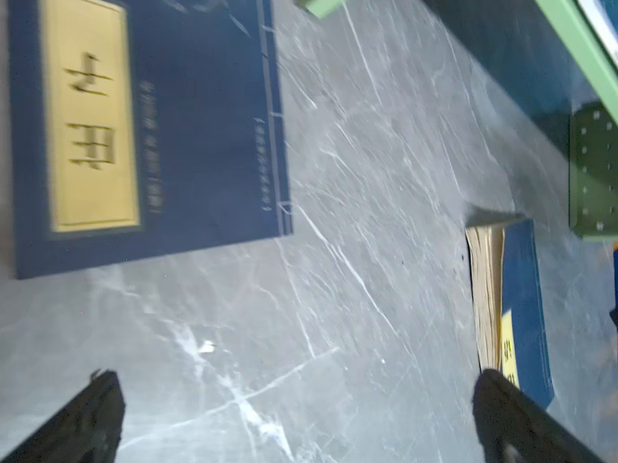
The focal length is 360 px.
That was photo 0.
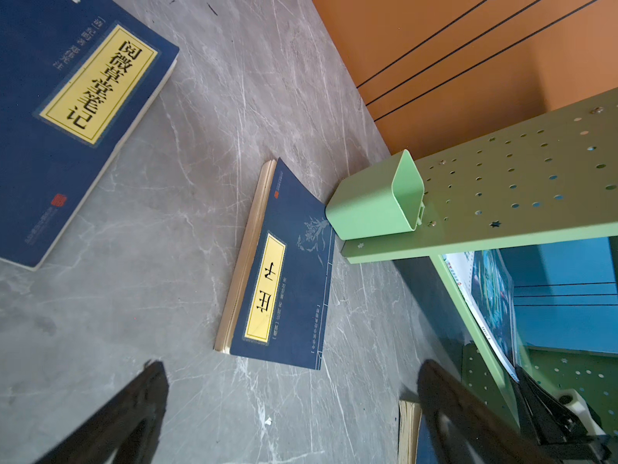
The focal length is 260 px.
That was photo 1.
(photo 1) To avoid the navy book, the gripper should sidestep right.
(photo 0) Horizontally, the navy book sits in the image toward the left.
